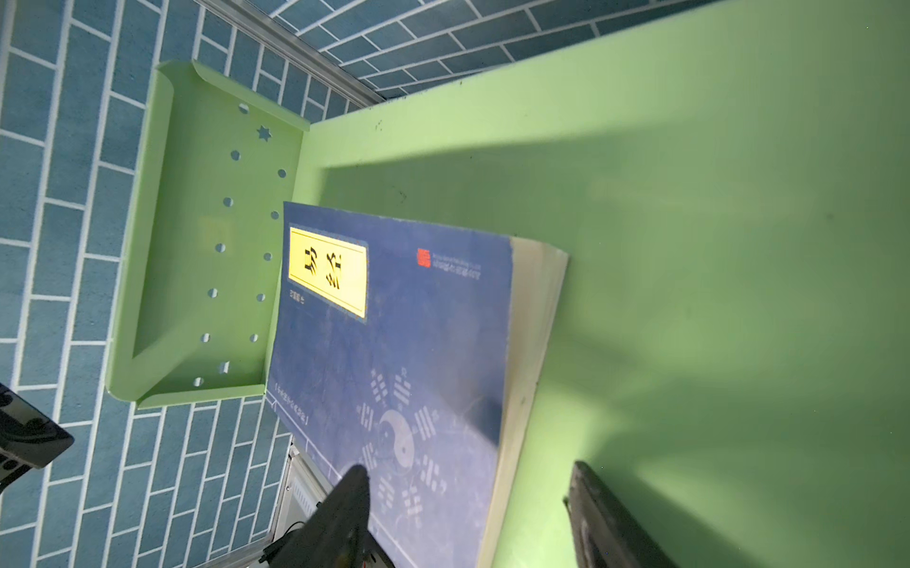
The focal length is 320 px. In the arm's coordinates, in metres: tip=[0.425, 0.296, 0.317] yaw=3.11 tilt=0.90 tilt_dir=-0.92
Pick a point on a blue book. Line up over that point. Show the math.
Blue book: at (394, 344)
Spot straight below the gripper: (474, 473)
Offset right in the picture ≈ -0.037 m
Offset up in the picture ≈ 0.039 m
Picture right, in the arm's axes = (cos(yaw), sin(yaw)) = (cos(3.11), sin(3.11)) = (-1.000, 0.032)
Picture up, in the arm's axes = (-sin(yaw), cos(yaw)) = (-0.032, -1.000)
Move = offset right × picture right + offset up × picture up = -0.037 × (-1.000, 0.032) + 0.039 × (-0.032, -1.000) = (0.036, -0.040) m
Target = tip + move = (0.425, 0.296) + (0.036, -0.040) = (0.461, 0.256) m
Distance to move = √(0.036² + (-0.040)²) = 0.054 m
Lined up to begin with (within 0.02 m)? 0.054 ≥ 0.02, so no
